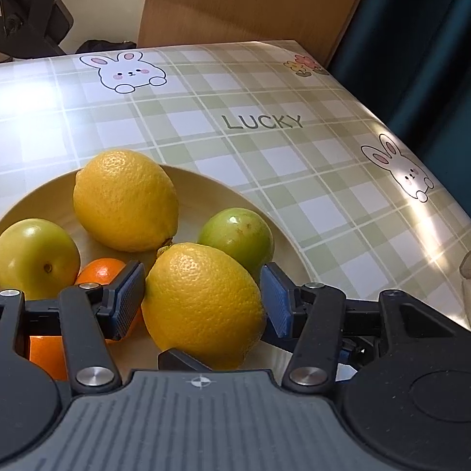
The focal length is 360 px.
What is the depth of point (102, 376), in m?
0.061
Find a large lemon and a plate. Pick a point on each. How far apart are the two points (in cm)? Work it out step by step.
Large lemon: at (126, 205), depth ≈ 18.2 cm
Plate: at (202, 196), depth ≈ 23.8 cm
Gap in the image plane ≈ 3.9 cm
Depth gap = 23.8 - 18.2 = 5.6 cm
Straight-line distance = √(gap in the image plane² + depth gap²) = √(3.9² + 5.6²) = 6.8 cm
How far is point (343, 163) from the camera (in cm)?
33.4
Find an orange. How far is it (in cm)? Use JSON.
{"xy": [45, 352], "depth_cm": 13.3}
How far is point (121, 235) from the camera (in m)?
0.185
